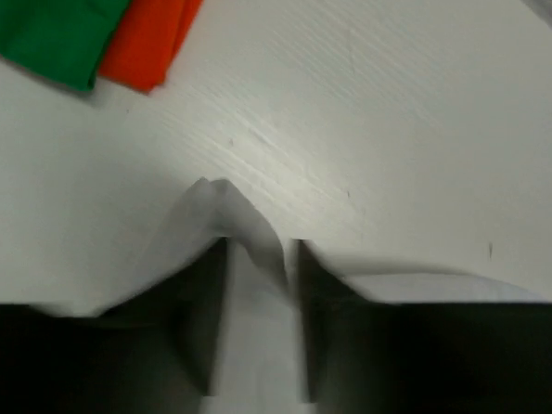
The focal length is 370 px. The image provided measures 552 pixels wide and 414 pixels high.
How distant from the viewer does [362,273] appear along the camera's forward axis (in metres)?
0.271

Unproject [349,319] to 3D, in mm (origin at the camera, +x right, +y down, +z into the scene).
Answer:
(14, 22, 71)

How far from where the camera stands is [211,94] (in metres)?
0.248

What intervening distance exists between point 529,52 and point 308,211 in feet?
0.701

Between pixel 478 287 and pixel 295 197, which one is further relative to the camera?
pixel 478 287

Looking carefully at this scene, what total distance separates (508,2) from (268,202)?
0.785ft

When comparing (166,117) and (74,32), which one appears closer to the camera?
(74,32)

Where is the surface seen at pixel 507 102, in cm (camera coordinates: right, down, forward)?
(18.0, -8.1, 28.1)

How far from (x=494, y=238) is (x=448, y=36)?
0.159m

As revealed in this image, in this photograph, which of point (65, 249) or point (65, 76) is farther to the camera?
point (65, 249)

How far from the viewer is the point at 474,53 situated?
27.4 centimetres

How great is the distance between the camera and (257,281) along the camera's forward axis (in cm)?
25.6

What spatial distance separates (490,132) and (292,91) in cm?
15.8

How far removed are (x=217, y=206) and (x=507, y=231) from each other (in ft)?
0.745

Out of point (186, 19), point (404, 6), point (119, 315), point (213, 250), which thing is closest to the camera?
point (119, 315)

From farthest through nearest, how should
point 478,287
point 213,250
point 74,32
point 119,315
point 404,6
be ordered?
point 478,287
point 404,6
point 74,32
point 213,250
point 119,315

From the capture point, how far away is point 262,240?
0.255 m

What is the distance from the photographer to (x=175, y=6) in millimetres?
218

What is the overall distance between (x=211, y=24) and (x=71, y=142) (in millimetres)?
121

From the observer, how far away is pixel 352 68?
26.1 centimetres

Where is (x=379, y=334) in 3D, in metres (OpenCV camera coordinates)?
(0.015, 0.018, 0.051)

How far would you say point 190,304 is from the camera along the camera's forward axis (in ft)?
0.351

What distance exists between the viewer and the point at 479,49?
274 millimetres
